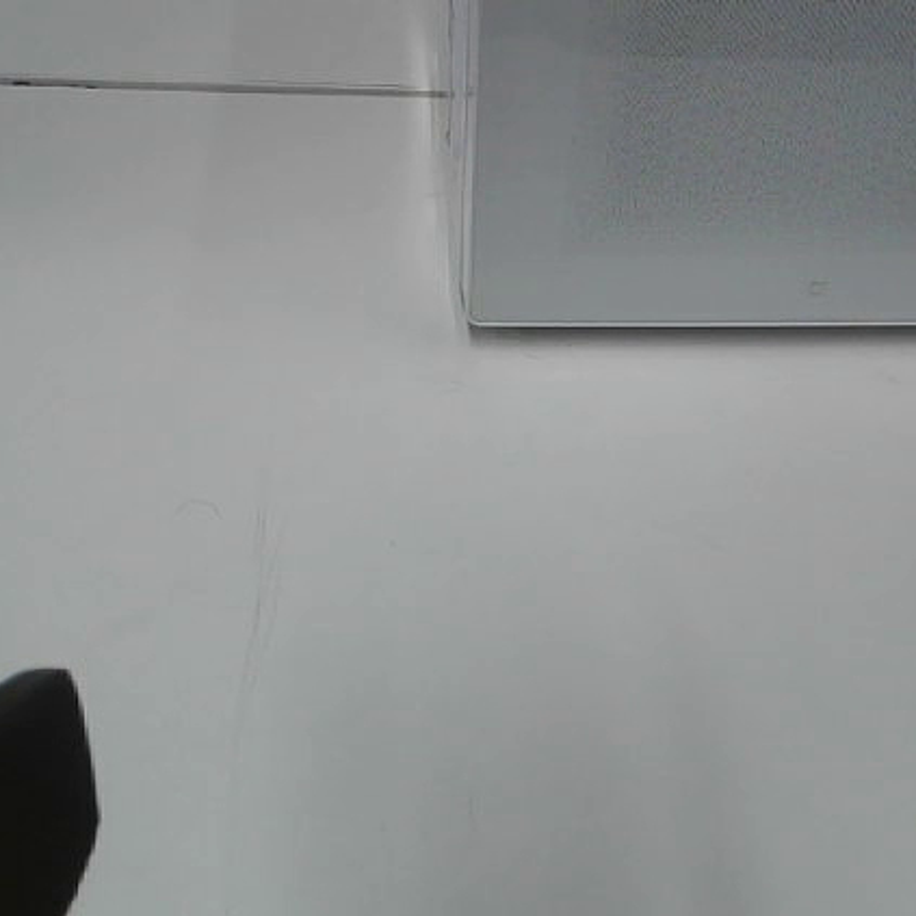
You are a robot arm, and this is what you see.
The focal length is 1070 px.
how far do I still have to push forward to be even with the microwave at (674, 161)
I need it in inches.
14.9 in

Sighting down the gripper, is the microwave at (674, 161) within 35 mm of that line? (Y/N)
N

